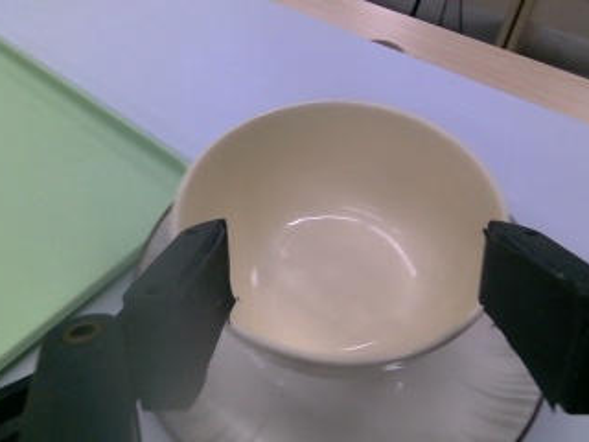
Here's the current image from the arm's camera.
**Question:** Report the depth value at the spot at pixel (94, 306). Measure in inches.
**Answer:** around 8.0 in

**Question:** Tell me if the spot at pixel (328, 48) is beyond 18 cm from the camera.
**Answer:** yes

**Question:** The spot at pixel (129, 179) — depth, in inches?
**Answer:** around 10.0 in

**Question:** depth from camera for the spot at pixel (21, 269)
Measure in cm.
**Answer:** around 21.8 cm

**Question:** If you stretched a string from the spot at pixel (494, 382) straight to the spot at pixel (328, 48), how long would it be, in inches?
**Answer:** around 11.5 in

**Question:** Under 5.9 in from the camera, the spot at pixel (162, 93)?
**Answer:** no

